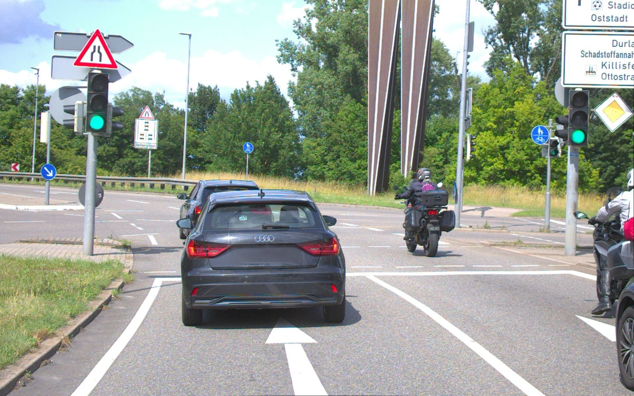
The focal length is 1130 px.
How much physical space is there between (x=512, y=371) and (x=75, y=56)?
14.3 m

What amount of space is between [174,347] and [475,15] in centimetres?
2537

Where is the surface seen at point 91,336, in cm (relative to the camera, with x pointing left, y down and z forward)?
(220, 139, 1114)

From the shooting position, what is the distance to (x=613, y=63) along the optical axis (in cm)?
2245

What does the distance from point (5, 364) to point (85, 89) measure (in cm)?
1359

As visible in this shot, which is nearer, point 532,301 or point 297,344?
point 297,344

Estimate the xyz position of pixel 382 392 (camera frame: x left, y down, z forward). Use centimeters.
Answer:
(-49, 143, 822)

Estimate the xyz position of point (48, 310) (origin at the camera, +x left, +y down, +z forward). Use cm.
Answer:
(274, 119, 1163)

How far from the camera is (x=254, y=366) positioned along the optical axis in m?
9.35

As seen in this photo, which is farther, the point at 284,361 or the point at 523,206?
the point at 523,206

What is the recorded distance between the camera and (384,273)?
58.7 ft

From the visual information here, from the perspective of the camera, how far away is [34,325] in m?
10.8

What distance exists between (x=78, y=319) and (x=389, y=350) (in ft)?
11.2

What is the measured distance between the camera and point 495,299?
14376 millimetres

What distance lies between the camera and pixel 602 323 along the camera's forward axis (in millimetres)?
12070

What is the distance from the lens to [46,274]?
1590cm

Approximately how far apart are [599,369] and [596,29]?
14.5 meters

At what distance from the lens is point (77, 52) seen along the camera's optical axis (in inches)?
838

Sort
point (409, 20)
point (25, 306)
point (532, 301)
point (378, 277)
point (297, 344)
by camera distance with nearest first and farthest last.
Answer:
point (297, 344) < point (25, 306) < point (532, 301) < point (378, 277) < point (409, 20)

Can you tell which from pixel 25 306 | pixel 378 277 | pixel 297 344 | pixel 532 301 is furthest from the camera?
pixel 378 277

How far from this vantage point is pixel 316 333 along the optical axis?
11273 millimetres

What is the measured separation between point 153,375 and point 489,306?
578 cm

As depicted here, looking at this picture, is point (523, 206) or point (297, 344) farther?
point (523, 206)
